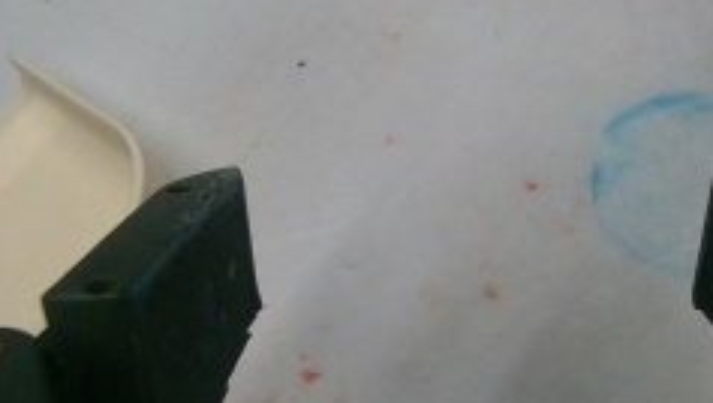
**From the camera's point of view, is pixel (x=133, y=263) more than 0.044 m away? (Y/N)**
Y

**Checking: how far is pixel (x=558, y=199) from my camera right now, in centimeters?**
It's 15.2 cm away.

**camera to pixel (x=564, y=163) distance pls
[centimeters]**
Looks like 15.7 cm.

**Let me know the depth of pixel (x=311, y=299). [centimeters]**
Approximately 16.3 cm.

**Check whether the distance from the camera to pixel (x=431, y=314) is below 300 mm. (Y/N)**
Y

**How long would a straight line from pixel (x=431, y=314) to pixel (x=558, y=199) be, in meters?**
0.041 m or so.

